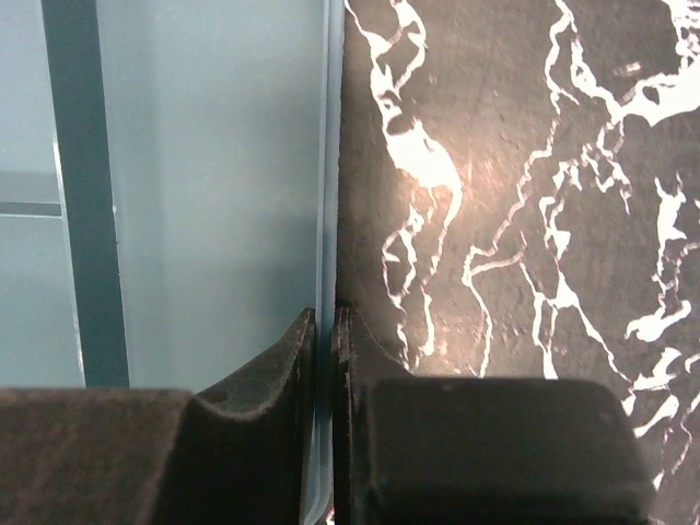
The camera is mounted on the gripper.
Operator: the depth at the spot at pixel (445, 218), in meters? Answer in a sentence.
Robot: In camera coordinates, the spot at pixel (445, 218) has a depth of 0.145 meters.
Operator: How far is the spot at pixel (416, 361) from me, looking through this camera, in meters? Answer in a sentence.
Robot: From the lens, the spot at pixel (416, 361) is about 0.158 meters away.
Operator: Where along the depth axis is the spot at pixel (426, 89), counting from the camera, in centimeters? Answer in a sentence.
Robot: The estimated depth of the spot at pixel (426, 89) from the camera is 13.6 centimeters.
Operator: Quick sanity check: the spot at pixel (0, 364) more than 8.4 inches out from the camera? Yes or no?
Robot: no
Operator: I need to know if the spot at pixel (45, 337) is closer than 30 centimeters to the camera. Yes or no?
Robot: yes
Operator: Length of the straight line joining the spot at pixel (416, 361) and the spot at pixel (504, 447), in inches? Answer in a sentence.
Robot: distance from the spot at pixel (416, 361) to the spot at pixel (504, 447) is roughly 5.1 inches
